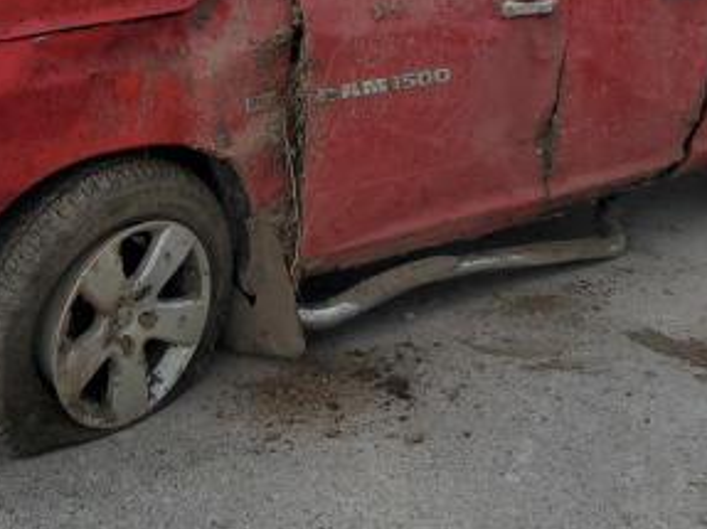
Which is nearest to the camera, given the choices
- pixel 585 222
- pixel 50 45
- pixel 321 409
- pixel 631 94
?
pixel 50 45

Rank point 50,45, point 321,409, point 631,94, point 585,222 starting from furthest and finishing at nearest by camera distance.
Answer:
point 585,222 > point 631,94 > point 321,409 > point 50,45

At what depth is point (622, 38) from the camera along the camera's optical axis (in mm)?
4093

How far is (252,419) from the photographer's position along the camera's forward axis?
11.3 ft

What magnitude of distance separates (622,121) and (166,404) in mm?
1840

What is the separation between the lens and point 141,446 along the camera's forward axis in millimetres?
3260

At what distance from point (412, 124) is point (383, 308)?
2.76ft

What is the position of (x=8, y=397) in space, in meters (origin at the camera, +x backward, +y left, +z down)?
(-2.98, 0.82, 0.32)

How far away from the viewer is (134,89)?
116 inches

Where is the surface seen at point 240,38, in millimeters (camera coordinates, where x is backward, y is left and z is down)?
(-3131, 286, -574)

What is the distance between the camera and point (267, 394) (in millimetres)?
3572

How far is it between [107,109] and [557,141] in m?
1.69

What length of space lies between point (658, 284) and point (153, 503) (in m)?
2.29

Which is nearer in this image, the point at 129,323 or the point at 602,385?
the point at 129,323

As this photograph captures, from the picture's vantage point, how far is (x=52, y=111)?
9.18 feet

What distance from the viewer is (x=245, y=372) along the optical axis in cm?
369

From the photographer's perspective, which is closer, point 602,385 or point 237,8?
point 237,8

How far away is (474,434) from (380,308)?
840 mm

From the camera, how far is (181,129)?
306 centimetres

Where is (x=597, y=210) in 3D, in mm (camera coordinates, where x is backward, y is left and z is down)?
(-4975, -948, -217)

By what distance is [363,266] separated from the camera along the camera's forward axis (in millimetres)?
4099

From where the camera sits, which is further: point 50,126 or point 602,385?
point 602,385

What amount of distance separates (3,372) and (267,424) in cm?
78
